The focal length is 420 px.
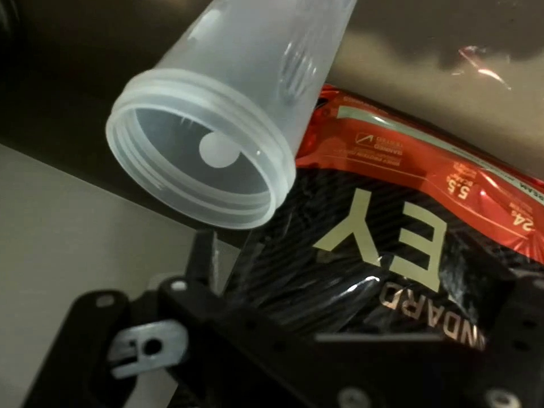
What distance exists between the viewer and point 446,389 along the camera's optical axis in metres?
0.083

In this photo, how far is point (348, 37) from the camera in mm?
326

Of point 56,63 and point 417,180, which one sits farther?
point 56,63

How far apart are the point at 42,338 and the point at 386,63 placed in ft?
1.277

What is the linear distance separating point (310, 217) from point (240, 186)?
2.63 inches

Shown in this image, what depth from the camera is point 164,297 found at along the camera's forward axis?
4.31 inches

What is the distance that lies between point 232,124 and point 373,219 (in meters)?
0.145

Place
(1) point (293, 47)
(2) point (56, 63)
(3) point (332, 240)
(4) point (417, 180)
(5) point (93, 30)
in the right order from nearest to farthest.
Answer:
(1) point (293, 47) → (3) point (332, 240) → (4) point (417, 180) → (5) point (93, 30) → (2) point (56, 63)

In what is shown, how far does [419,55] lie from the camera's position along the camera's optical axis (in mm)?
318

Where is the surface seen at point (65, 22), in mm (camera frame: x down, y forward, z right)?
(-191, 428, -217)

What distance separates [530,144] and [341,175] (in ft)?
0.546

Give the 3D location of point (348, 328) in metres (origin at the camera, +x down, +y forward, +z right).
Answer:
(0.073, 0.248, 0.045)

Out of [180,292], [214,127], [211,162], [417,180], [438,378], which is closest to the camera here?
[438,378]

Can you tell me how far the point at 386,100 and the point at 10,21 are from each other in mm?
403

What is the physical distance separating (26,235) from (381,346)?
1.423ft

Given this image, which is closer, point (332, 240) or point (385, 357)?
point (385, 357)

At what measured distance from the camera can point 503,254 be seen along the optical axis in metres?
0.301

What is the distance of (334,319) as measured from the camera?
0.248 meters

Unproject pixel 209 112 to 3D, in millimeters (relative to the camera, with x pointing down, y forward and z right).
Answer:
(-36, 164, -25)

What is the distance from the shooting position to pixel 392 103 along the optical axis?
1.191 feet

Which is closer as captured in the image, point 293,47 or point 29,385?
point 293,47

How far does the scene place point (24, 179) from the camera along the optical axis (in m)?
0.455

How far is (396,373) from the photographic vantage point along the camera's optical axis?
0.087m
